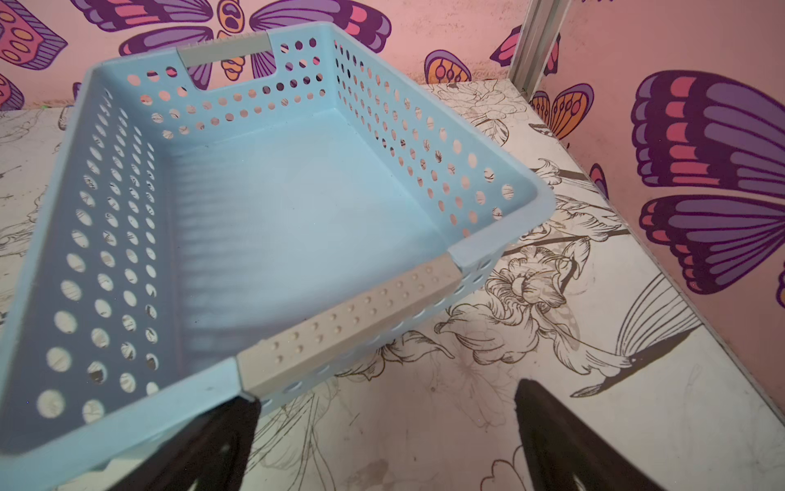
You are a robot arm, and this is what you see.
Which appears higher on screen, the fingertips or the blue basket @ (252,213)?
the blue basket @ (252,213)

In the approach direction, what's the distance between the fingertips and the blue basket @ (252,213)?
about 156 mm

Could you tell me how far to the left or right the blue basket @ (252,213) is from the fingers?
116 mm left

